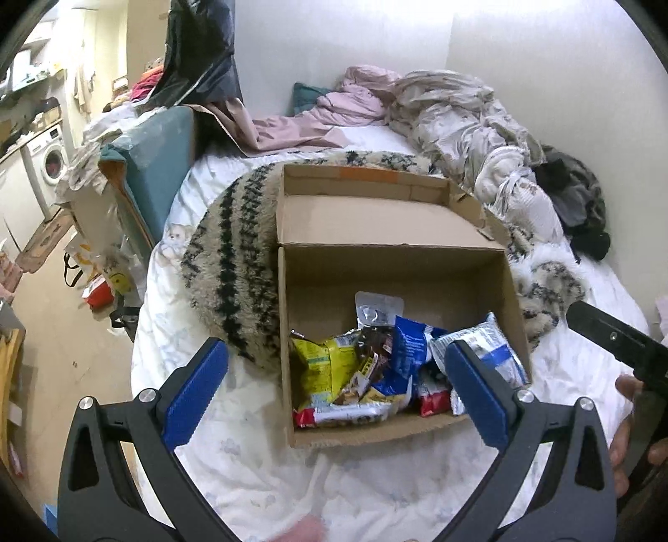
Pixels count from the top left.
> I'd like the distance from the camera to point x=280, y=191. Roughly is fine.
Roughly 299 millimeters
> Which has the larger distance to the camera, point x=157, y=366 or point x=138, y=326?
Point x=138, y=326
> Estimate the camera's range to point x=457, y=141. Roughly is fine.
Roughly 744 millimeters
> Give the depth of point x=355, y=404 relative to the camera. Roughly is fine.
Roughly 224 millimeters
